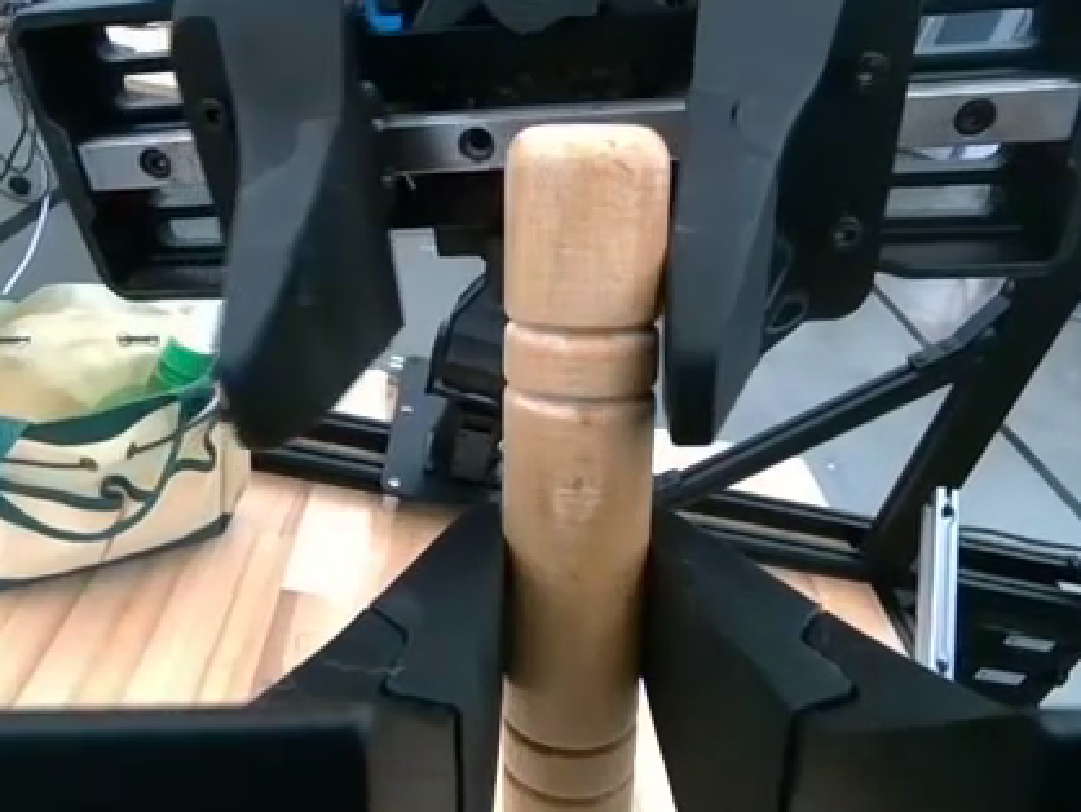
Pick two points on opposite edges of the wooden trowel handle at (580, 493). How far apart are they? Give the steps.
Physical size: about 1.6 cm
Edges: (503, 492), (651, 495)
Size in pixels = sqrt((651 - 503)^2 + (495 - 492)^2) = 148 px
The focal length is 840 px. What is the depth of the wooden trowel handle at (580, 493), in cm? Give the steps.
Distance = focal length * physical size / size in pixels = 840 * 1.6 / 148 = 9.1 cm
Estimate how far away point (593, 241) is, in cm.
8.4
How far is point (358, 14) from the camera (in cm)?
14.1
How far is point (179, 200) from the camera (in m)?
0.173
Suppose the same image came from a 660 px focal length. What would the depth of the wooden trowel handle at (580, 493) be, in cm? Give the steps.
Distance = focal length * physical size / size in pixels = 660 * 1.6 / 148 = 7.1 cm
